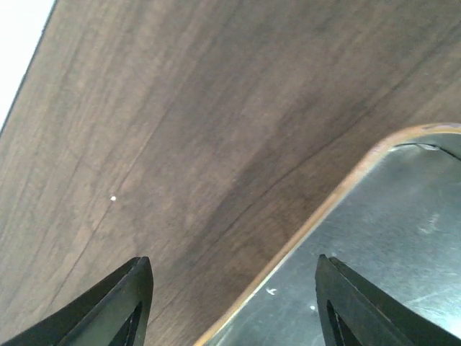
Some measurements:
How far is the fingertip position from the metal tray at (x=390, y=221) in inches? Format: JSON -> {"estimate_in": 3.1}
